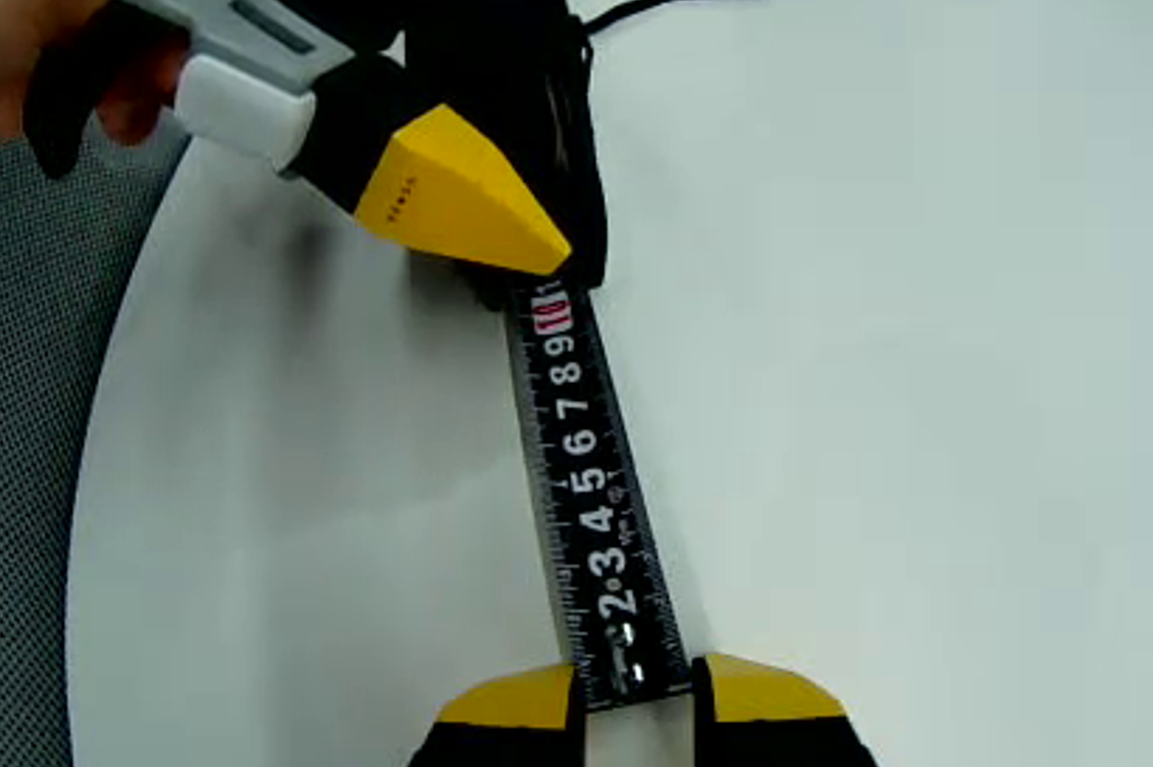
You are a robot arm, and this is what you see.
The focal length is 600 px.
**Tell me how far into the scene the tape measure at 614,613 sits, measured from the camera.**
11.7 cm.

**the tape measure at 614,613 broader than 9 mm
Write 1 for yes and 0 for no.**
1

